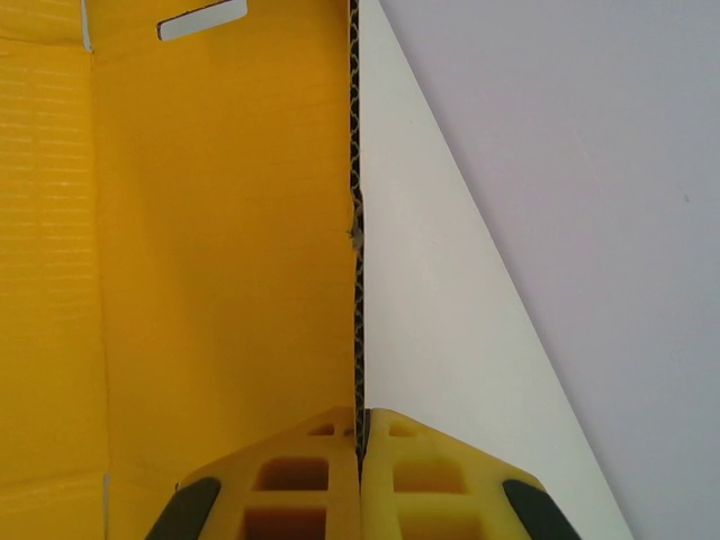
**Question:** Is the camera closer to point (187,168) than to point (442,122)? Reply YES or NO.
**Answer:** YES

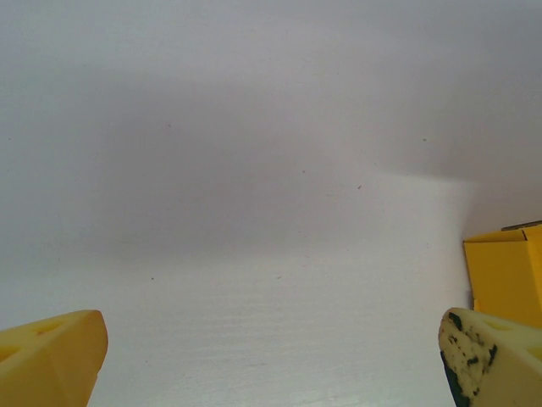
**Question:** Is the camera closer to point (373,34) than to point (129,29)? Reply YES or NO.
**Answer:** NO

